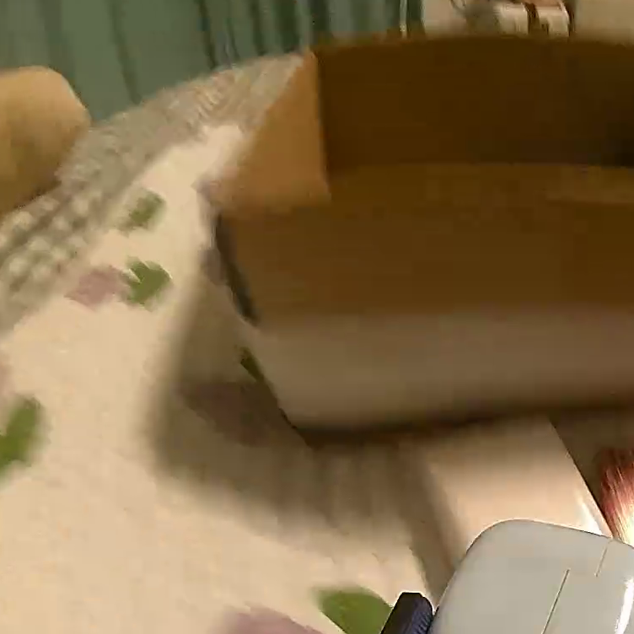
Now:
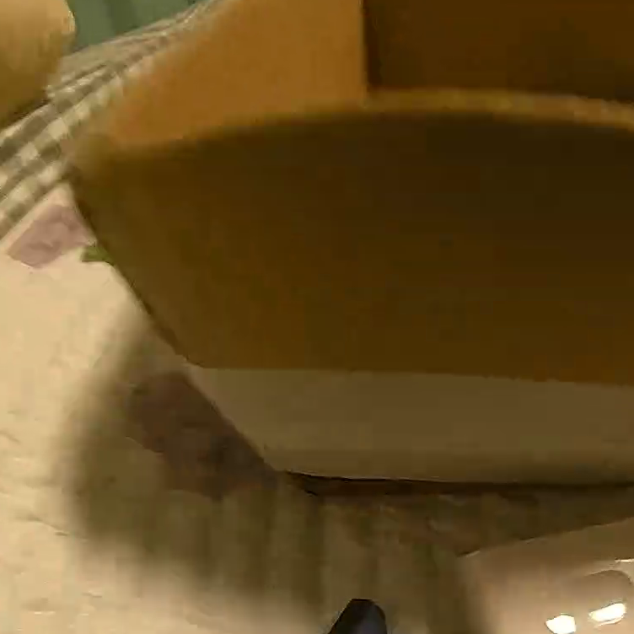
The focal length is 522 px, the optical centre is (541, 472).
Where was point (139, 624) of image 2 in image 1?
[199, 519]
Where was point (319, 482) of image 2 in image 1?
[318, 435]
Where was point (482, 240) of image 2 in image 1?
[424, 238]
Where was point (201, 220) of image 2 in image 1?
[292, 232]
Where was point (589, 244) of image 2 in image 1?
[472, 235]
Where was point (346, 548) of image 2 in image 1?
[343, 474]
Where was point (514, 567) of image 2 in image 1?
[459, 457]
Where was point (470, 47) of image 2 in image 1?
[399, 130]
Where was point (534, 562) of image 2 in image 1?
[471, 454]
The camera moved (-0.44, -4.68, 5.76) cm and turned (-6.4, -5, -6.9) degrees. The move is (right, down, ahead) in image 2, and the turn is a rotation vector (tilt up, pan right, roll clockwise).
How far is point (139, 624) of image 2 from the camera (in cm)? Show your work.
Match in image 1: (199, 519)
Lens distortion: too large to triangulate
Depth ≈ 8.6 cm
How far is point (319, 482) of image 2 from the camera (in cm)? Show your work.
Match in image 1: (318, 435)
Lens distortion: too large to triangulate
Depth ≈ 12.4 cm
